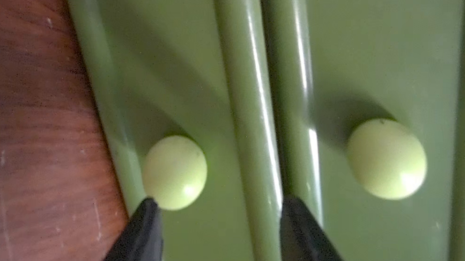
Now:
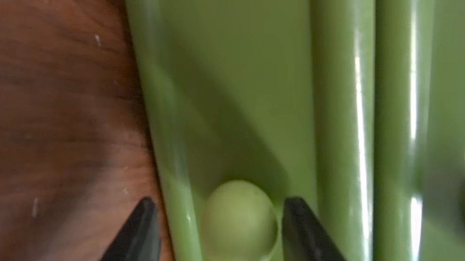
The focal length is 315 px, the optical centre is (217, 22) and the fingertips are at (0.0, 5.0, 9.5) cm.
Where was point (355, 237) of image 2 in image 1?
[265, 165]
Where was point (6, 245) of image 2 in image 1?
out of view
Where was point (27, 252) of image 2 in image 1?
out of view
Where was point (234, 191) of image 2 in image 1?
[167, 144]
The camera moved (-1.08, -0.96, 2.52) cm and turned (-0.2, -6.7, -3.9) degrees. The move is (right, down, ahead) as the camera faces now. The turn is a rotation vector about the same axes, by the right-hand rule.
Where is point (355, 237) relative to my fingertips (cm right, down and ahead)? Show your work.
Match in image 1: (265, 165)
Lens distortion: small
Corrected for the turn = (265, 165) rotated by (0.2, 6.7, 3.9) degrees = (293, 171)
Parallax in y = 171 - 237 = -66 px
Pixels from centre = 171 - 22 = 149 px
Depth = (focal length * move down - pixels from centre * move ahead) / parallax = (315 * (-0.96) - 149 * 2.52) / (-66) = (-302.4 - 375.48) / (-66) = -677.88 / (-66) = 10.3 cm
Right of the camera ≈ 4.5 cm
Down from the camera ≈ 6.6 cm
Offset = (right, down, depth) - fingertips = (4.5, 6.6, 10.3) - (0.0, 5.0, 9.5) = (4.5, 1.6, 0.8) cm
Between the fingers? maybe
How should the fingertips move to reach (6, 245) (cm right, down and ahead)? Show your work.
Match in image 1: out of view, so can't triangulate
Depth by eye ≈ 7.6 cm
Right of the camera ≈ -5.1 cm
Down from the camera ≈ 5.0 cm
Offset = (right, down, depth) - fingertips = (-5.1, 5.0, 7.6) - (0.0, 5.0, 9.5) = (-5.1, 0.0, -1.9) cm
Between the fingers? no
